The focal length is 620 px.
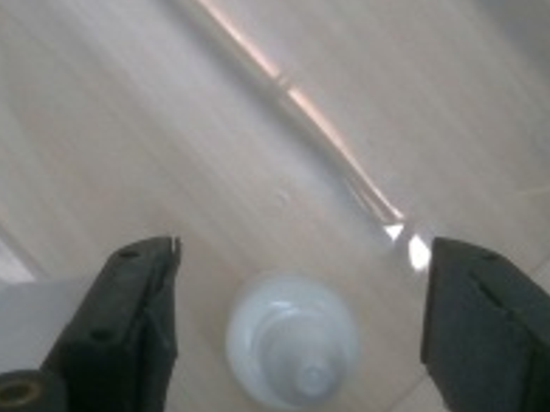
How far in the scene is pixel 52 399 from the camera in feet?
0.21

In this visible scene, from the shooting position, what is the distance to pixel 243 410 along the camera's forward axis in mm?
189

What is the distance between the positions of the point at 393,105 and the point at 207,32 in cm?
6.3

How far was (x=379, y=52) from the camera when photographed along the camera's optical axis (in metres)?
0.20

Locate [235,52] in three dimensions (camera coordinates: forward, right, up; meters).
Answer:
(0.195, -0.013, 0.048)

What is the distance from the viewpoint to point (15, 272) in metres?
0.18

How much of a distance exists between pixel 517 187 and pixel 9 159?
0.16 m

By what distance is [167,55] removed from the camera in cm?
19.3

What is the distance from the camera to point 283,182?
0.636 feet

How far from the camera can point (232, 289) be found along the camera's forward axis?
0.19 meters

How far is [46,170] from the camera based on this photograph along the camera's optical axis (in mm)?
188

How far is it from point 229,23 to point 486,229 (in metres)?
0.10

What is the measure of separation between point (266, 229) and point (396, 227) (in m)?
0.04

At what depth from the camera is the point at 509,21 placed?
0.20m

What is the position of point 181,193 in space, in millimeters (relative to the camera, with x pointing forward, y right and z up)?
(191, -29, 4)

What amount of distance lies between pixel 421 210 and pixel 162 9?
103 mm

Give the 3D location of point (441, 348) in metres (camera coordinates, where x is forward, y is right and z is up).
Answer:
(0.101, 0.027, -0.023)

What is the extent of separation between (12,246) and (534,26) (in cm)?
17.9
